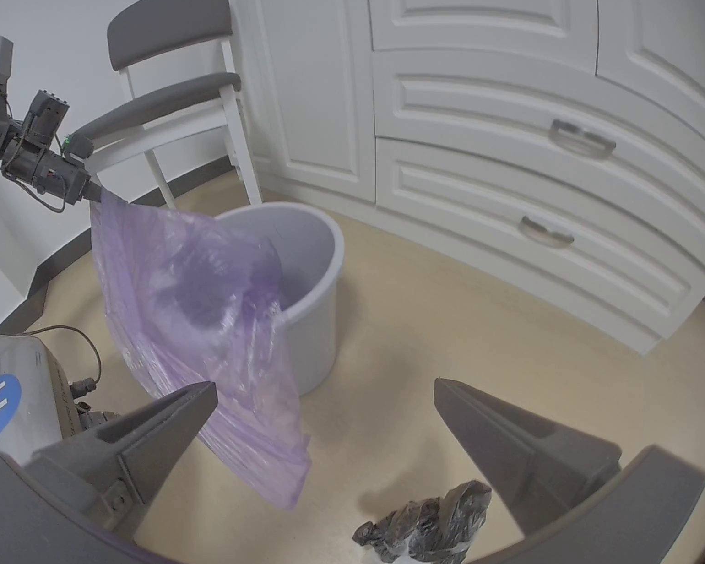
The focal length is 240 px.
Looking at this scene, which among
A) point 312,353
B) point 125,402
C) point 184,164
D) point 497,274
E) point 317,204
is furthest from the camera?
point 184,164

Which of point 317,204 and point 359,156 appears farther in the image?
point 317,204

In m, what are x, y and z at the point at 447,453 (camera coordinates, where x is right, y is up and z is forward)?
(0.146, -0.251, 0.298)

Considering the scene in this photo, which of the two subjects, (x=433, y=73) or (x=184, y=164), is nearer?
(x=433, y=73)

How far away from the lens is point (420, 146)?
44.3cm

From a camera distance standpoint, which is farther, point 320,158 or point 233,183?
point 233,183

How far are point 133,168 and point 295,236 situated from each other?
42.58 inches

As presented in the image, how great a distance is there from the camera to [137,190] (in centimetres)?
78.7

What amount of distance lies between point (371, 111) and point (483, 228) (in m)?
0.348

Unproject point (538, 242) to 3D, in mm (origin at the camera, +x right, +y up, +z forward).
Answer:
(373, 72, 408)

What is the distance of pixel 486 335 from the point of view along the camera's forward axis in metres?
0.433

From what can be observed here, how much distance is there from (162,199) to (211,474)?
120.4 cm

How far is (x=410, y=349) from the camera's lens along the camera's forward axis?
1.388ft

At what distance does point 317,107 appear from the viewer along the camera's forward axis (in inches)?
20.39

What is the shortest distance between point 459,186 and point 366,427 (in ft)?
1.551

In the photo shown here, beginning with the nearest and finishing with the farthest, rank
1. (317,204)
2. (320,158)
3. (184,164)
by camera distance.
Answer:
1. (320,158)
2. (317,204)
3. (184,164)

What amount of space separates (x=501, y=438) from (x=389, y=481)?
1.054ft

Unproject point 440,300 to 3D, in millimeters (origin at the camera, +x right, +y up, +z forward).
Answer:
(187, -41, 496)

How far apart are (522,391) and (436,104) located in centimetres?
53.1

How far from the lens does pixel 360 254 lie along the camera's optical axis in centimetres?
60.8

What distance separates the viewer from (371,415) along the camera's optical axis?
1.127 ft

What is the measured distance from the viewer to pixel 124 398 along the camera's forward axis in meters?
0.314

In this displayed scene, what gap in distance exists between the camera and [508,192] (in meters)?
0.393
